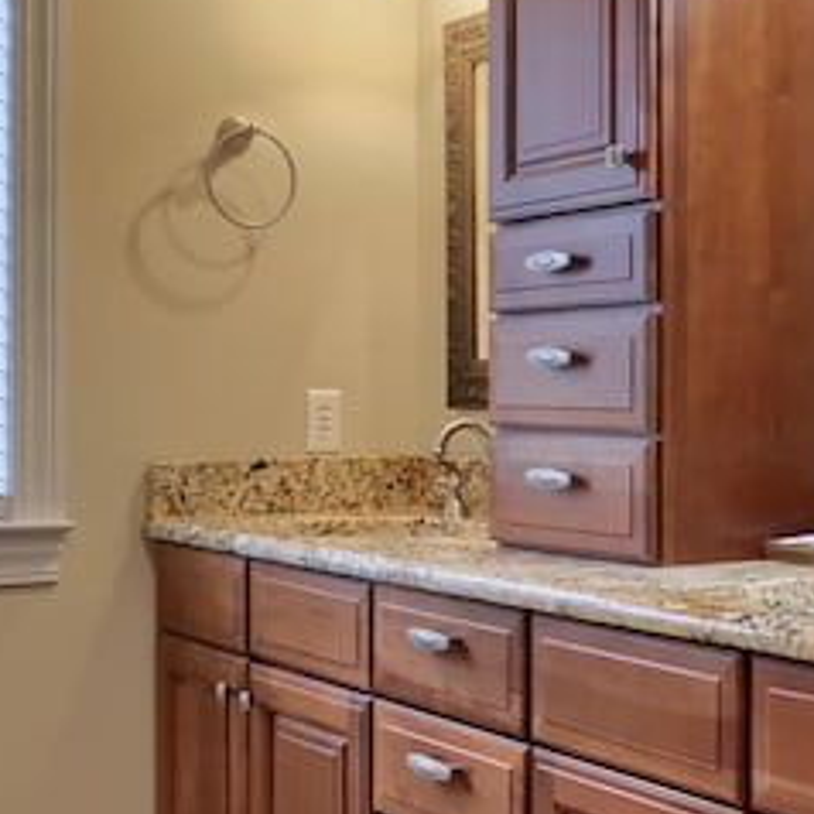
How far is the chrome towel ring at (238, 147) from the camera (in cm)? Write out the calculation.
Endpoints: (246, 118), (246, 233)
Real size ~ 21.5 cm
Apparent size = 233 - 118 = 115 px
Focal length ~ 1550 px
Depth = focal length * real size / apparent size = 1550 * 21.5 / 115 = 289.8 cm
